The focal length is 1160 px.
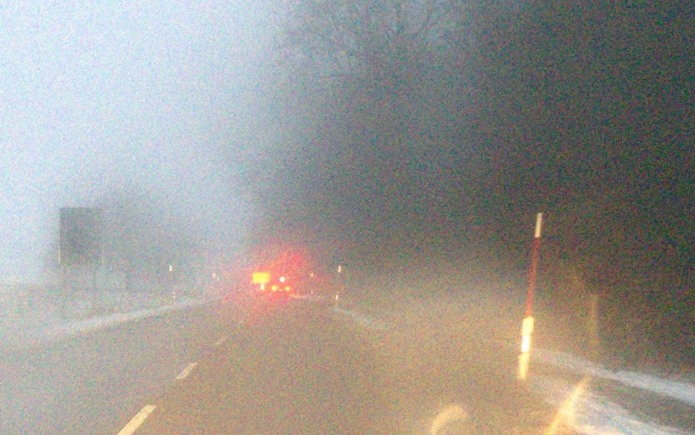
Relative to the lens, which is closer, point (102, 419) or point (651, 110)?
point (102, 419)

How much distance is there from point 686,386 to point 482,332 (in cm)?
440

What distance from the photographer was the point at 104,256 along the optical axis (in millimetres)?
40921

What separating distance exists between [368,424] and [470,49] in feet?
62.5

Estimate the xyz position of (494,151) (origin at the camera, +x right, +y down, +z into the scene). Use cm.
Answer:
(361, -154, 2869)

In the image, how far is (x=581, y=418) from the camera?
11543 mm

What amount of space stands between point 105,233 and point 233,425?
101ft

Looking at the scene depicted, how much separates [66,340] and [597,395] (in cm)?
1258

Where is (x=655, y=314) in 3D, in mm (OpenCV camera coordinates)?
(6903, 2082, 26338)

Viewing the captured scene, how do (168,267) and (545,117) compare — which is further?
(168,267)

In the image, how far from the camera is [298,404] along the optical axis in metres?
12.9

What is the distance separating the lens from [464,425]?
1171cm

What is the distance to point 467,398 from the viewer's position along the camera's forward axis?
14.3 meters

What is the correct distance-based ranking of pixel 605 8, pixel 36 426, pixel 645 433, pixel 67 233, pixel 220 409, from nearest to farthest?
pixel 36 426
pixel 645 433
pixel 220 409
pixel 605 8
pixel 67 233

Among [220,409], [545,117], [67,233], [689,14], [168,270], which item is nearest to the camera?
[220,409]

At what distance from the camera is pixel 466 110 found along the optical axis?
26.8 m

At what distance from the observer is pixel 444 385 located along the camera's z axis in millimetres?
15924

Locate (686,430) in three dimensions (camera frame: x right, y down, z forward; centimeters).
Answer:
(359, 215, 1243)

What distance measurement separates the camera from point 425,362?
19.8 metres

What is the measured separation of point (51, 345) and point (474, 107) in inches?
425

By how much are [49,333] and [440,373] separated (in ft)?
37.5

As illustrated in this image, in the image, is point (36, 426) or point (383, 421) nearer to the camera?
point (36, 426)

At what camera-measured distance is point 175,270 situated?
63.0 meters
